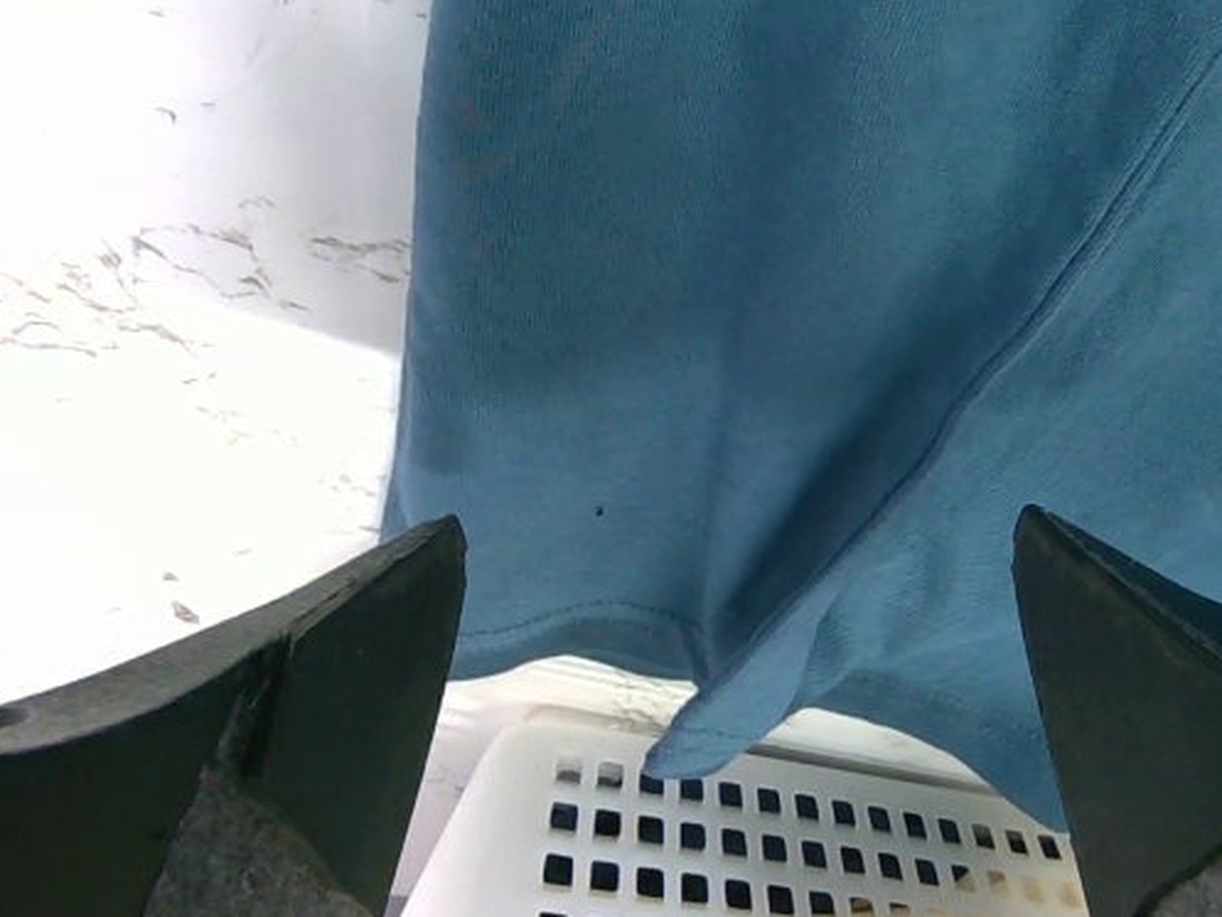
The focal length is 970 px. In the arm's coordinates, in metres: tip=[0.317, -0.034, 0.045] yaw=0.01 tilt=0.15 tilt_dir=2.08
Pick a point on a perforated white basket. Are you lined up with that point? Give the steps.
Perforated white basket: at (756, 878)
Going straight down, the gripper lands at: (744, 425)
Offset right in the picture ≈ 0.005 m
Offset up in the picture ≈ -0.119 m
Picture right, in the arm's axes = (cos(yaw), sin(yaw)) = (cos(0.01), sin(0.01)) = (1.000, 0.010)
Picture up, in the arm's axes = (-sin(yaw), cos(yaw)) = (-0.010, 1.000)
Move = offset right × picture right + offset up × picture up = 0.005 × (1.000, 0.010) + (-0.119) × (-0.010, 1.000) = (0.006, -0.119) m
Target = tip + move = (0.317, -0.034) + (0.006, -0.119) = (0.323, -0.153) m
Distance to move = √(0.006² + (-0.119)²) = 0.119 m
Lined up (within 0.02 m)? 0.119 ≥ 0.02, so no
